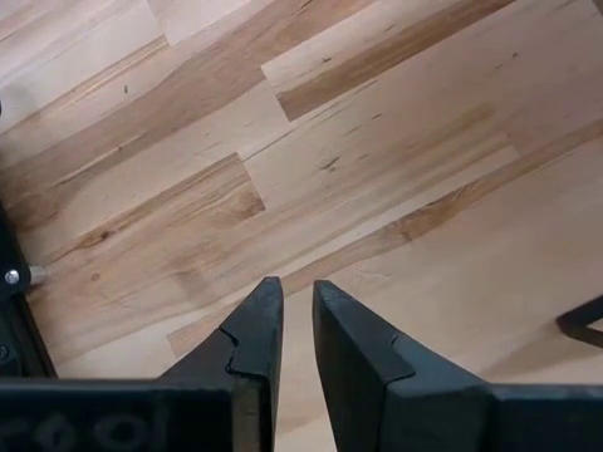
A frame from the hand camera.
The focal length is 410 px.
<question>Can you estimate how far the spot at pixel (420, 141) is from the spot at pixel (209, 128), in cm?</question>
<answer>~13.7cm</answer>
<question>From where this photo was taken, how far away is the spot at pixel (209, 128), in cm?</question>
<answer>~27.1cm</answer>
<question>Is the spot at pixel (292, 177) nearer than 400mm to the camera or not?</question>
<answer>yes</answer>
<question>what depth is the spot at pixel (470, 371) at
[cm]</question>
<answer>~25.2cm</answer>
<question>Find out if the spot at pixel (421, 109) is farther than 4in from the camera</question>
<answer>yes</answer>
